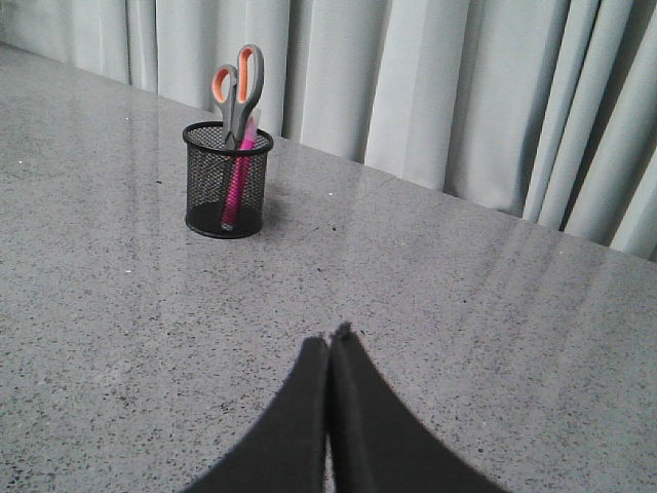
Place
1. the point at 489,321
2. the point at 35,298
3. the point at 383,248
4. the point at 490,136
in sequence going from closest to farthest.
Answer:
the point at 35,298, the point at 489,321, the point at 383,248, the point at 490,136

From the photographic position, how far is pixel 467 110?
0.704 metres

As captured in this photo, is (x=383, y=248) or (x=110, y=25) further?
(x=110, y=25)

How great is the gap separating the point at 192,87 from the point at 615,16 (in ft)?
2.114

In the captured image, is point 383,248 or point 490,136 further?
point 490,136

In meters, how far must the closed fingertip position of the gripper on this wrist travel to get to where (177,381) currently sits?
0.253

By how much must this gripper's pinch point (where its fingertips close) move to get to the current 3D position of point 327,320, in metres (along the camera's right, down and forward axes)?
(-0.004, 0.039, 0.301)

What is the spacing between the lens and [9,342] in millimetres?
347

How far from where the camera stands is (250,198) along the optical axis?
51.2cm

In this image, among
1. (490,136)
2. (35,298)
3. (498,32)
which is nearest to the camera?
(35,298)

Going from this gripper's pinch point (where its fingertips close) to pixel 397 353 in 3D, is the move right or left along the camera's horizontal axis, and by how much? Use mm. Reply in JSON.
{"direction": "right", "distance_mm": 51}

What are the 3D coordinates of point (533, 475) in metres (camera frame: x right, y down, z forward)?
(0.125, 0.149, 0.316)

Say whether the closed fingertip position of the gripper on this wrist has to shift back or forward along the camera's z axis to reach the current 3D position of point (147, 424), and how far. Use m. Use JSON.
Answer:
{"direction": "forward", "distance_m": 0.188}

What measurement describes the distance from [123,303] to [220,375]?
11.1 centimetres

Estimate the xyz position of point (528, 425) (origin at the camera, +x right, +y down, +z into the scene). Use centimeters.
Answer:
(13.6, 13.2, 35.2)

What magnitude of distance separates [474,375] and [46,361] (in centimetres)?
30.4

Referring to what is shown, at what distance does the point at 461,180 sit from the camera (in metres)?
0.744

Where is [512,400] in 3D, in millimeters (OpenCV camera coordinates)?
(132, 120, 371)

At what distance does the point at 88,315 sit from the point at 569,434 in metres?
0.357

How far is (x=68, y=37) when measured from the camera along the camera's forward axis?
1.010m

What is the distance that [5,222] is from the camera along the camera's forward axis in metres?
0.479

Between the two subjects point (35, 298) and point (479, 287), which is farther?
point (479, 287)

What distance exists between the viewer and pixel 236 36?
820 mm

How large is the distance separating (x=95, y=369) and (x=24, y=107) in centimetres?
60.1

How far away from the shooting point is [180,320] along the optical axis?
391 mm

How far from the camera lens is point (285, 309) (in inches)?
16.67

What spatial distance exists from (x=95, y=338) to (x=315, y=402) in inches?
12.92
